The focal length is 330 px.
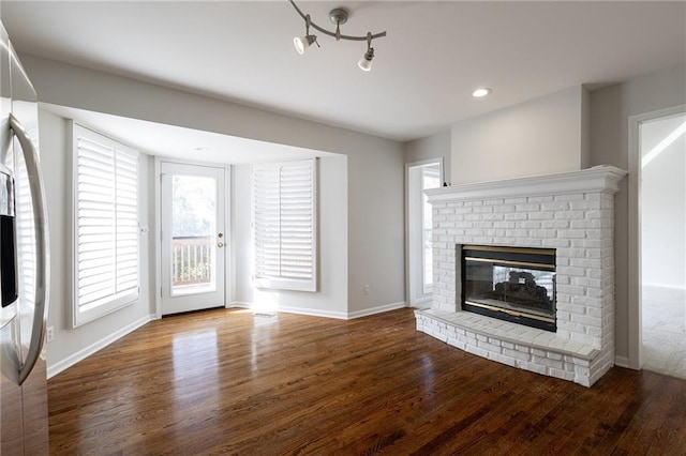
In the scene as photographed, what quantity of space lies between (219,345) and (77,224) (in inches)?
67.4

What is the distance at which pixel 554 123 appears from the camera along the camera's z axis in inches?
119

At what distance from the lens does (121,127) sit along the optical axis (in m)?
3.09

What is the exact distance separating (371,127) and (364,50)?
1.91 metres

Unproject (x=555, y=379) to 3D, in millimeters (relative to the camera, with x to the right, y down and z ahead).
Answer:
(1669, 1190, 2604)

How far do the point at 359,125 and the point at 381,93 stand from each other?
104cm

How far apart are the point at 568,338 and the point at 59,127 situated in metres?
4.67

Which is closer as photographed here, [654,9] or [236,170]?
[654,9]

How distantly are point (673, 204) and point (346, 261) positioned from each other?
695cm

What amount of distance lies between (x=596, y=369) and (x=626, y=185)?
153 cm

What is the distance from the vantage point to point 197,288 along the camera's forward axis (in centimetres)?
477

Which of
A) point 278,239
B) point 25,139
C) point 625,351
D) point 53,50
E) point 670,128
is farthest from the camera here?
point 670,128

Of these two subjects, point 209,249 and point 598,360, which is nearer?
point 598,360

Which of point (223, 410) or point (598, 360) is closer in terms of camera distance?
point (223, 410)

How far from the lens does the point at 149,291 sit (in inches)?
171

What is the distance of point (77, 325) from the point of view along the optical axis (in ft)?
9.68

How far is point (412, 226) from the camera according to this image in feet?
16.0

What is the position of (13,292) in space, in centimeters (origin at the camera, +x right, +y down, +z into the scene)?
(-92, 18, 93)

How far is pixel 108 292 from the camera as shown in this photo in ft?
11.2

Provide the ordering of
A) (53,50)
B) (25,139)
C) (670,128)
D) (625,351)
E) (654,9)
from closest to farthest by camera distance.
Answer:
(25,139) → (654,9) → (53,50) → (625,351) → (670,128)

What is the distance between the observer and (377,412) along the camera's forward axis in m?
2.16

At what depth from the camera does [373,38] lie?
2.06 meters

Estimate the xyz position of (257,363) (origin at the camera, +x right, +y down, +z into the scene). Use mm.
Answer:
(-757, 1204, 2947)
